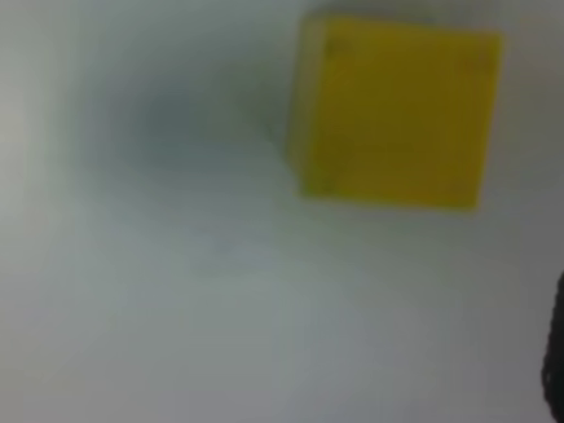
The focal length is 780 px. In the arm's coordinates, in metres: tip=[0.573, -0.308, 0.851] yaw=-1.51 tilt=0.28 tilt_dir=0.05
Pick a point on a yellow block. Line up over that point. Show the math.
Yellow block: pixel (393, 96)
Going straight down, the gripper lands at: (202, 202)
Gap right in the picture ≈ 0.041 m
Gap up in the picture ≈ 0.031 m
Picture right, in the arm's axes = (cos(yaw), sin(yaw)) = (cos(-1.51), sin(-1.51)) = (0.061, -0.998)
Picture up, in the arm's axes = (-sin(yaw), cos(yaw)) = (0.998, 0.061)
Move = gap right × picture right + gap up × picture up = 0.041 × (0.061, -0.998) + 0.031 × (0.998, 0.061) = (0.033, -0.039) m
Target = tip + move = (0.573, -0.308) + (0.033, -0.039) = (0.606, -0.347) m
Distance to move = √(0.033² + (-0.039)²) = 0.051 m
Lined up before the move (within 0.02 m)? 0.051 ≥ 0.02, so no
